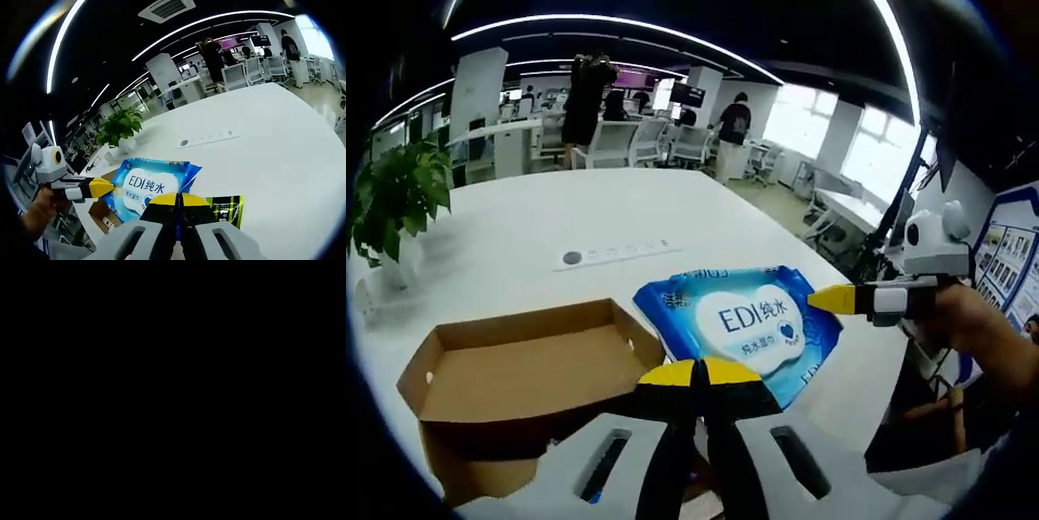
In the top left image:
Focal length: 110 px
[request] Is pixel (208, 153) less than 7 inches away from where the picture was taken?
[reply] Nope
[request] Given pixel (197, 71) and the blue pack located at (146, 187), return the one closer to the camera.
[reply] The blue pack located at (146, 187)
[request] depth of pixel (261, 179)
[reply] 8.7 inches
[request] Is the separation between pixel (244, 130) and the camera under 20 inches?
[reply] Yep
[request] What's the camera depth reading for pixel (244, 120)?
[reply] 17.4 inches
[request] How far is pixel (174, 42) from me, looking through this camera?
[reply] 151.3 inches
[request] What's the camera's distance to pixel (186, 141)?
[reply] 21.2 inches
